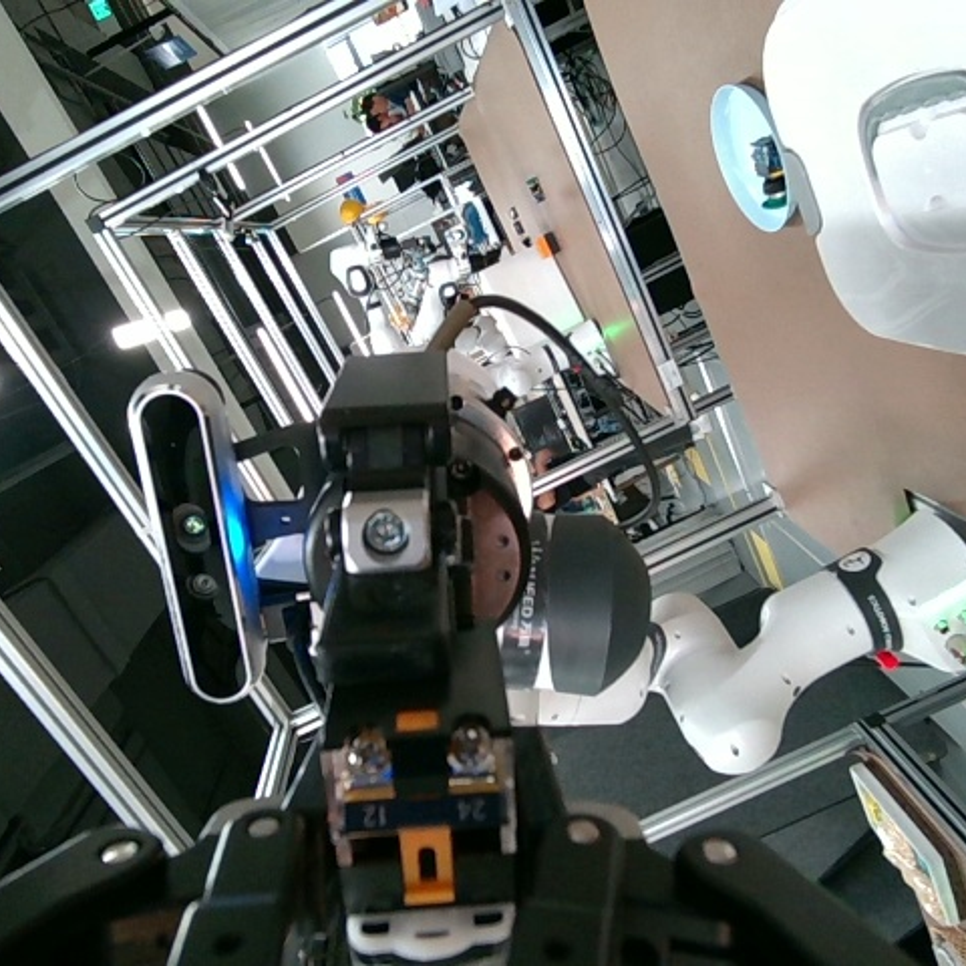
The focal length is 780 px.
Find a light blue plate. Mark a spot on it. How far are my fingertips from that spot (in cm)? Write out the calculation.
Where the fingertips would meet: pixel (440, 769), depth: about 16.4 cm
Light blue plate: pixel (739, 109), depth: about 93.4 cm
Ahead = object depth - fingertip depth = 93.4 - 16.4 = 77.0 cm
Right of the fingertips: about 31.0 cm
Down from the fingertips: about -51.5 cm
Distance = sqrt(ahead^2 + right^2 + down^2) = sqrt(77.0^2 + 31.0^2 + (-51.5)^2) = 97.7 cm
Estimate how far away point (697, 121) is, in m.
1.104
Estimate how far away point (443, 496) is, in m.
0.155
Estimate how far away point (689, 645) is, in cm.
92.3
